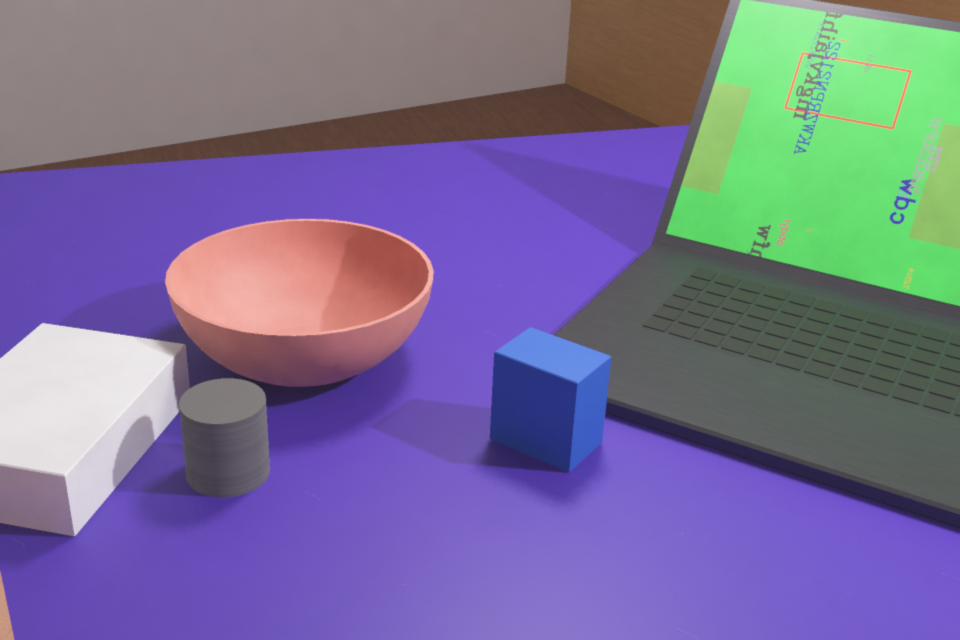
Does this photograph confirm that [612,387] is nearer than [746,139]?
Yes

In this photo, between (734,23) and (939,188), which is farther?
(734,23)

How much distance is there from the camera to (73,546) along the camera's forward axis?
1.949 ft

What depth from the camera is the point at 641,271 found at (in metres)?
0.882

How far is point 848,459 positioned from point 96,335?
0.457m

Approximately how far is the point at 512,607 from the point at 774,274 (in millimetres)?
422

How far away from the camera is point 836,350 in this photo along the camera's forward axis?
30.80 inches

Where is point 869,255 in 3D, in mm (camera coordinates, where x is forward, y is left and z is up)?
(863, -292, 48)

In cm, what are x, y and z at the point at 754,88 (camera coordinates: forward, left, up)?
(92.0, -21.9, 18.5)

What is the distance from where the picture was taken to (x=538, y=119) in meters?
3.802

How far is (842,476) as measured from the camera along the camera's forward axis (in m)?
0.658

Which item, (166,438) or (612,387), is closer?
(166,438)

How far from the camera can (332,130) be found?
362.7 cm

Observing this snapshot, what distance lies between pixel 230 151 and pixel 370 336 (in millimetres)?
2865

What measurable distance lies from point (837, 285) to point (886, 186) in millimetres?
83

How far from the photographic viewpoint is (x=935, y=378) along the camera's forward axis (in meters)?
0.754

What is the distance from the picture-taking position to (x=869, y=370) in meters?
0.762
